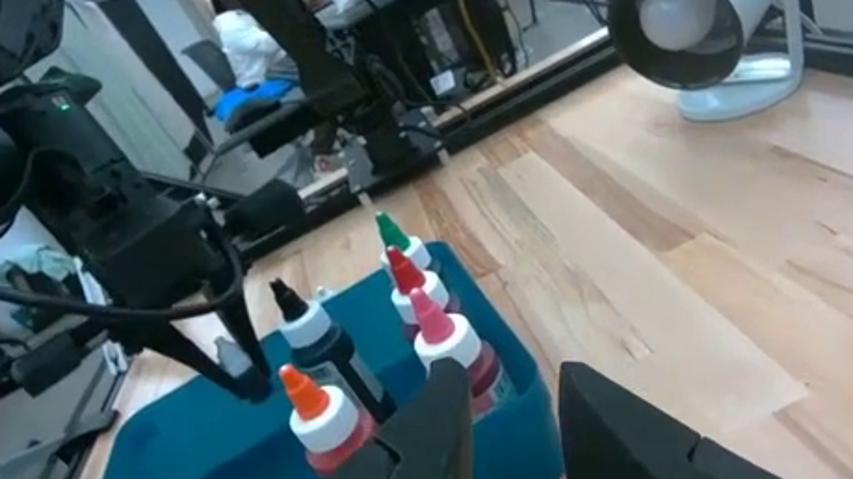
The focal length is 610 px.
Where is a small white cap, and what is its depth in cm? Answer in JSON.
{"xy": [329, 427], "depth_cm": 25.9}
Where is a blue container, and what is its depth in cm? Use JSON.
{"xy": [205, 461], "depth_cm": 42.8}
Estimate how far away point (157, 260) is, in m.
0.315
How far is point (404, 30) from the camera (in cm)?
117.6
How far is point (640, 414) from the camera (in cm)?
8.2
